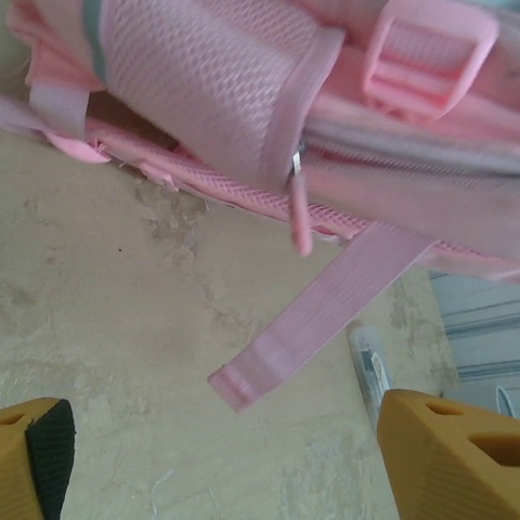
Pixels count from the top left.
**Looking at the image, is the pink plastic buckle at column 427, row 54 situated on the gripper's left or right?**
right

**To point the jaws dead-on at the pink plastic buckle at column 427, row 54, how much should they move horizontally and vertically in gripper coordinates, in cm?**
right by 6.5 / up by 7.1

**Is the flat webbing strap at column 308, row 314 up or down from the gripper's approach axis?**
down

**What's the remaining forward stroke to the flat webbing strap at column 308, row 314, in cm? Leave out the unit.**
8.4

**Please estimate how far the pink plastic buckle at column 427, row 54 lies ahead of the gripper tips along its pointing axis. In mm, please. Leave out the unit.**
78

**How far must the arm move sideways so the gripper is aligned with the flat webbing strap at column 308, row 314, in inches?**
right by 1.5

